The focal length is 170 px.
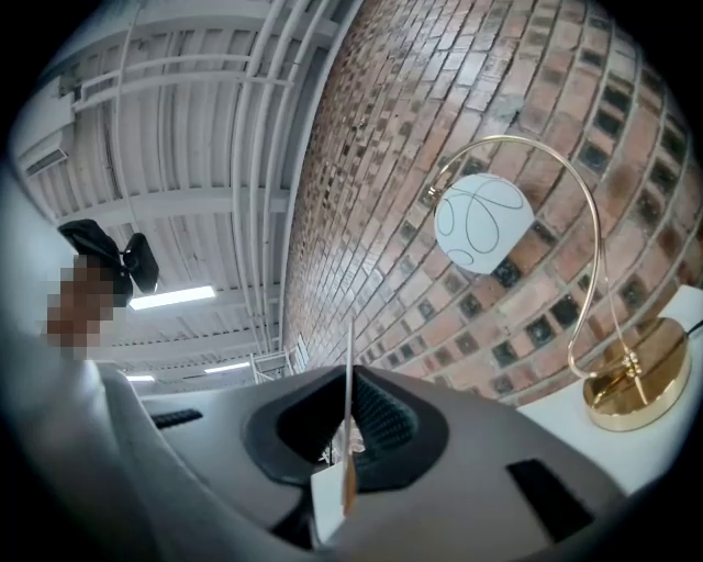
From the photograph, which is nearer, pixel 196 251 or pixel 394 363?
pixel 394 363

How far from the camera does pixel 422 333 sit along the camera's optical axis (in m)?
0.413

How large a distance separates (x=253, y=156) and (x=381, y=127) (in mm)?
1132

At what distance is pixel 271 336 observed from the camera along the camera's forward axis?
3763mm

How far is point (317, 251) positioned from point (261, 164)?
3.244 ft

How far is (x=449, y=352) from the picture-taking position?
34.4 cm

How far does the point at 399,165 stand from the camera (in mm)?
410

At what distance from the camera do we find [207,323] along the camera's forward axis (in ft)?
9.178

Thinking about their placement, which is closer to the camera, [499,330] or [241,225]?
[499,330]

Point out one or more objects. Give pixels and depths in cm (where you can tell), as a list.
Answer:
- white globe [482, 225]: 14.4 cm
- card [348, 374]

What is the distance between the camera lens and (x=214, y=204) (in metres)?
1.270

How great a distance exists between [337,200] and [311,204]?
37.7 centimetres

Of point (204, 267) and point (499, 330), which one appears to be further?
point (204, 267)

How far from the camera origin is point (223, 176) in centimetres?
133.2

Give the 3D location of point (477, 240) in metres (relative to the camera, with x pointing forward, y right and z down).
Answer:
(0.155, 0.142, -0.041)

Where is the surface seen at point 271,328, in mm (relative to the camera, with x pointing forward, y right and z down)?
(3656, -1845, 1211)

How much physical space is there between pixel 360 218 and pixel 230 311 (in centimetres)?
343.9

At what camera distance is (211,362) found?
12.135ft
